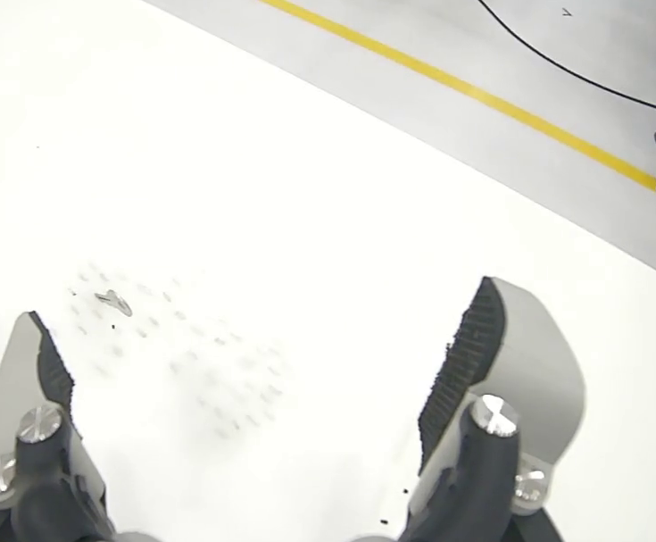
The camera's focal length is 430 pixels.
* **lens-to-spot at pixel (603, 387) distance:** 29 centimeters.
* **the spot at pixel (409, 1) distance from lens:** 224 centimeters.
* **the spot at pixel (137, 83) depth value:** 35 centimeters.
